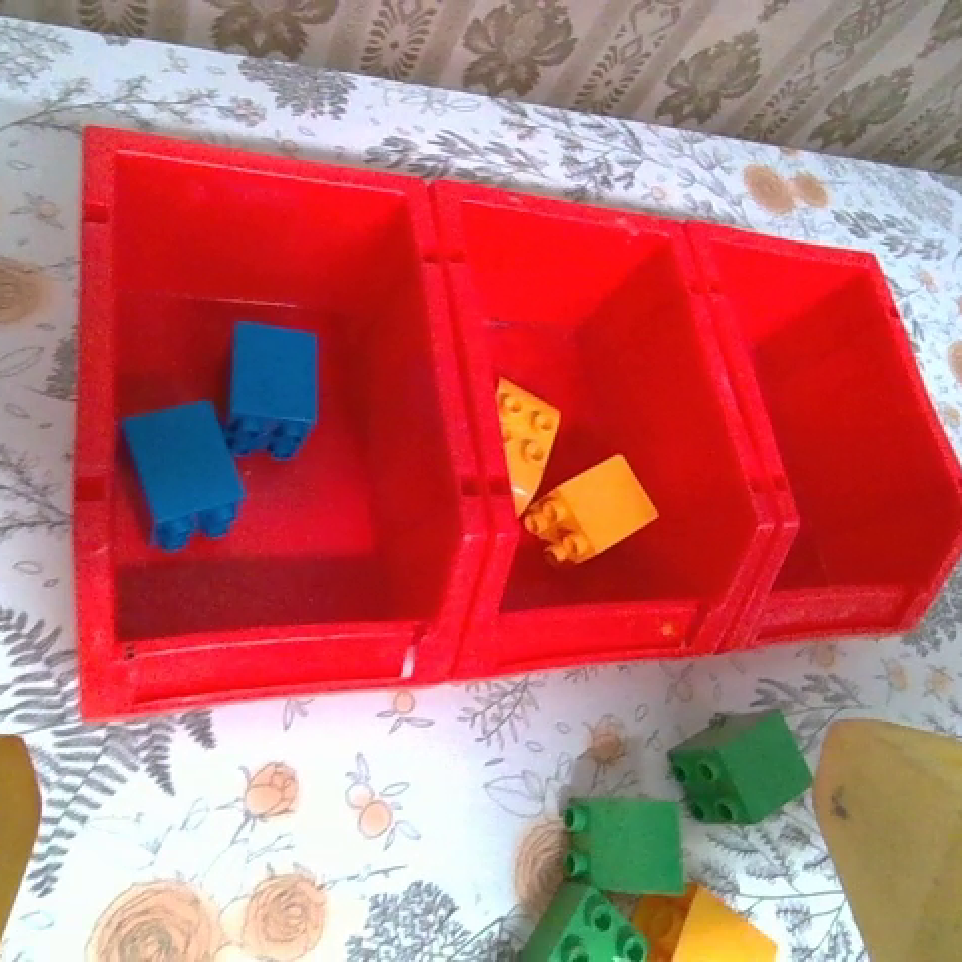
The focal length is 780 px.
If the arm slides the green lego at [738, 770] to the right in the image, does that move it away from or toward the square green four-stud brick at [584, 926]?
Answer:
away from
Suppose someone exchanges the positions of the green lego at [738, 770] and the square green four-stud brick at [584, 926]; where would the green lego at [738, 770] sit relative to the square green four-stud brick at [584, 926] in the photo, right or left?
Answer:
left
